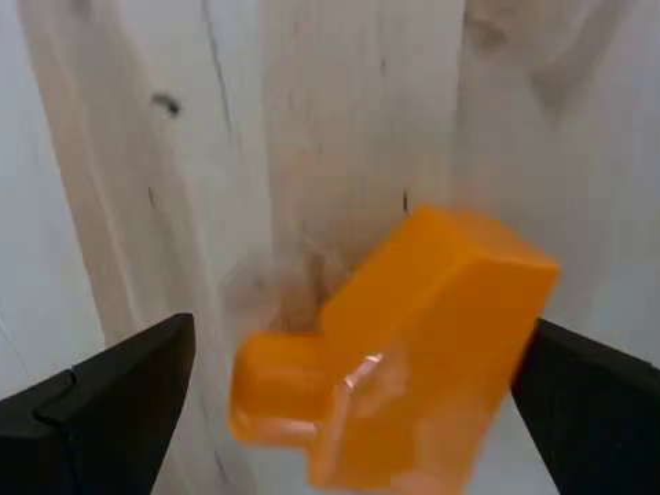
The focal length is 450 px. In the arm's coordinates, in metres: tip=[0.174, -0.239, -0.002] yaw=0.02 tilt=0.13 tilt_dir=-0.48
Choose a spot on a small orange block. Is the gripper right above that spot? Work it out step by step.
Small orange block: at (374, 391)
Spot straight below the gripper: (347, 329)
Error right in the image ≈ 0.002 m
Error up in the image ≈ -0.002 m
Image right, in the arm's axes = (cos(yaw), sin(yaw)) = (cos(0.02), sin(0.02)) = (1.000, 0.020)
Image up, in the arm's axes = (-sin(yaw), cos(yaw)) = (-0.020, 1.000)
Move = error right * image right + error up * image up = 0.002 * (1.000, 0.020) + (-0.002) * (-0.020, 1.000) = (0.002, -0.002) m
Target = tip + move = (0.174, -0.239) + (0.002, -0.002) = (0.176, -0.241) m
Length of the move = sqrt(0.002^2 + (-0.002)^2) = 0.003 m
Lined up (within 0.02 m)? 0.003 < 0.02, so yes
